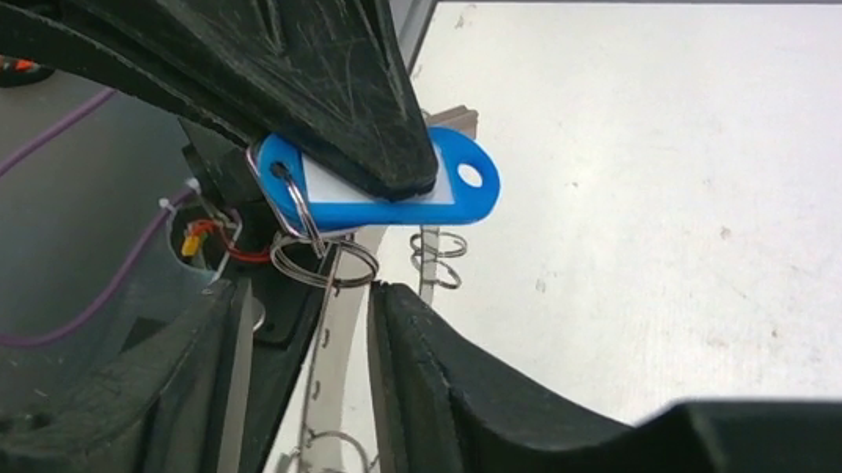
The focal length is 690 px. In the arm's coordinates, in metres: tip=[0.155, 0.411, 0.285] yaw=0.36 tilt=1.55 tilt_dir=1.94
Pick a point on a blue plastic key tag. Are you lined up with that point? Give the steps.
Blue plastic key tag: pixel (448, 190)
Going straight down, the gripper lands at: (307, 296)
Gap right in the picture ≈ 0.033 m
Gap up in the picture ≈ 0.007 m
Picture right, in the arm's axes = (cos(yaw), sin(yaw)) = (cos(0.36), sin(0.36)) = (0.936, 0.352)
Picture up, in the arm's axes = (-sin(yaw), cos(yaw)) = (-0.352, 0.936)
Move = gap right × picture right + gap up × picture up = 0.033 × (0.936, 0.352) + 0.007 × (-0.352, 0.936) = (0.028, 0.018) m
Goal = tip + move = (0.155, 0.411) + (0.028, 0.018) = (0.183, 0.429) m
Distance to move = √(0.028² + 0.018²) = 0.033 m
Lined up (within 0.02 m)? 0.033 ≥ 0.02, so no
